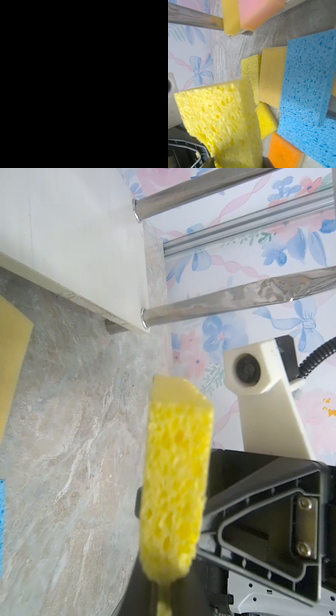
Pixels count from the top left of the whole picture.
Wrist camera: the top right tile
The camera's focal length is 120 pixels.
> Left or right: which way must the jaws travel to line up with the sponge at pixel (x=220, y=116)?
Left.
